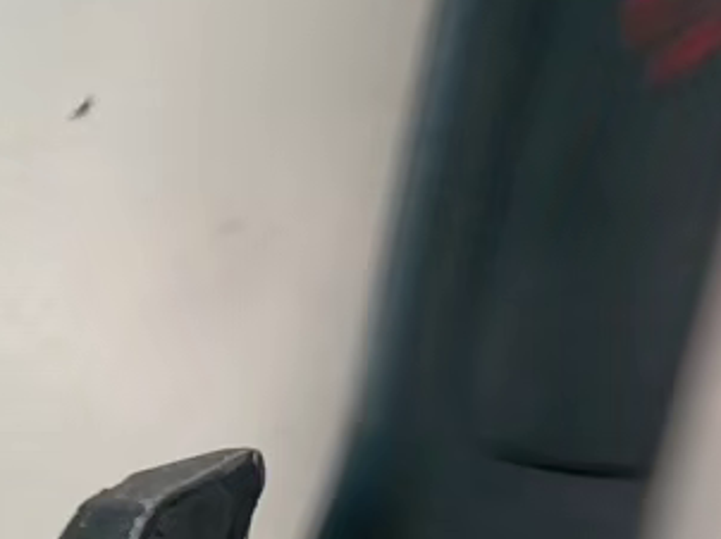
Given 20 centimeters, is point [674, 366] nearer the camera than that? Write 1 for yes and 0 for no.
1
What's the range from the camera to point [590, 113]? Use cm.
9.4 centimeters
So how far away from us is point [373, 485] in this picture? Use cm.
10.1 centimeters
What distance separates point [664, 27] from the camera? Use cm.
9.4 centimeters
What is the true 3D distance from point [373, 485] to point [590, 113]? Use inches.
1.8 inches
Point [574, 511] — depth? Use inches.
3.8 inches
